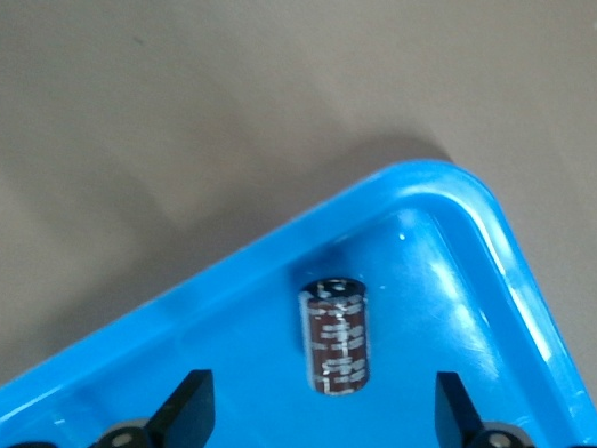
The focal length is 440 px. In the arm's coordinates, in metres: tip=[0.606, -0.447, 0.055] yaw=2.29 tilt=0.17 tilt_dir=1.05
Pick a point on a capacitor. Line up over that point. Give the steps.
Capacitor: pixel (336, 336)
Going straight down, the gripper lands at: (324, 360)
Offset right in the image ≈ 0.006 m
Offset up in the image ≈ 0.012 m
Image right, in the arm's axes = (cos(yaw), sin(yaw)) = (cos(2.29), sin(2.29)) = (-0.659, 0.752)
Image up, in the arm's axes = (-sin(yaw), cos(yaw)) = (-0.752, -0.659)
Move = offset right × image right + offset up × image up = 0.006 × (-0.659, 0.752) + 0.012 × (-0.752, -0.659) = (-0.013, -0.003) m
Target = tip + move = (0.606, -0.447) + (-0.013, -0.003) = (0.593, -0.450) m
Length of the move = √((-0.013)² + (-0.003)²) = 0.013 m
Lined up to begin with (within 0.02 m)? 0.013 < 0.02, so yes
